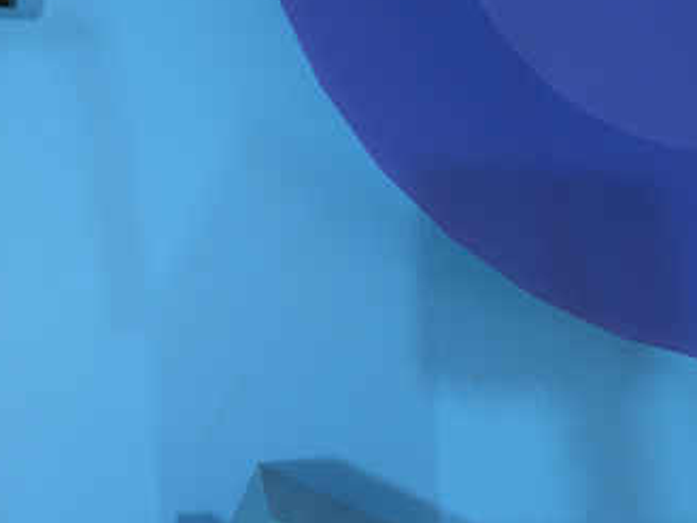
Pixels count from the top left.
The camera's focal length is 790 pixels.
[request] What distance is point column 217, row 487 from the camera at in cm?
[reply] 13.9 centimetres.
[request] What distance is the plate near column 589, row 60 from the camera at in cm?
[reply] 15.1 centimetres.
[request] What distance is point column 477, row 432 from the camera at in cm?
[reply] 14.7 centimetres.
[request] What distance is point column 139, row 300 from the camera at in cm?
[reply] 13.9 centimetres.
[request] What distance is point column 9, row 271 from the camera at in cm?
[reply] 13.6 centimetres.
[request] What distance is point column 147, row 402 from the camera at in cm?
[reply] 13.8 centimetres.
[request] Please verify whether the lens is less than 6 centimetres from point column 564, row 262. Return a boolean.
[reply] False
[request] What is the distance between the camera and point column 383, row 69 in cm?
[reply] 12.9 centimetres.
